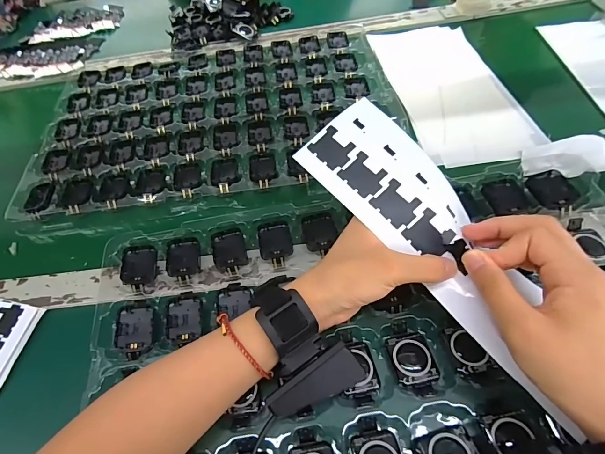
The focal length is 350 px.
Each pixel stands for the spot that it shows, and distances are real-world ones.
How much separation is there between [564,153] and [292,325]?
0.366m

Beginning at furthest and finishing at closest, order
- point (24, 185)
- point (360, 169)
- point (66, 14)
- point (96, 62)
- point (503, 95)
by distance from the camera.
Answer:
1. point (66, 14)
2. point (96, 62)
3. point (503, 95)
4. point (24, 185)
5. point (360, 169)

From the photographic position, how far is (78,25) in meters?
0.652

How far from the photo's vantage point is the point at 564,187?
0.367m

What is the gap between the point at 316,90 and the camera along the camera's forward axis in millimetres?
498

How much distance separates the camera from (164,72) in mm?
540

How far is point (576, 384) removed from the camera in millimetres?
206

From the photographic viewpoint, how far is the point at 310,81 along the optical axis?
50.9cm

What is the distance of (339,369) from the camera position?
0.252 meters

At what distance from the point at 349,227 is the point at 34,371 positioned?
1.045 ft

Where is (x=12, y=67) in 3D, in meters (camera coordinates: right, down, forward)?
(-0.517, -0.284, 0.576)

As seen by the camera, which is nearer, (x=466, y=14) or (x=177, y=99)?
(x=177, y=99)

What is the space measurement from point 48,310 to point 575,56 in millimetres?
804

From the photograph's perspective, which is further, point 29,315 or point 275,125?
point 275,125

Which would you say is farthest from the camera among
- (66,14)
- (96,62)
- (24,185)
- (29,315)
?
(66,14)

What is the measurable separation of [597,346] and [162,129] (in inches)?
19.04

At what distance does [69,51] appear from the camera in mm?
604

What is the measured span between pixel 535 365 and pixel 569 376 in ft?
0.050

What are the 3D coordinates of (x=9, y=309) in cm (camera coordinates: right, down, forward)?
(-29.7, 8.4, 32.7)

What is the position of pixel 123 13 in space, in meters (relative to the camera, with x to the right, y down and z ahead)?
(-0.372, -0.442, 0.692)

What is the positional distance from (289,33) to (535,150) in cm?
41.5

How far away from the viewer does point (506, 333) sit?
22.3 cm

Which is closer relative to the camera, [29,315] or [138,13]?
[29,315]
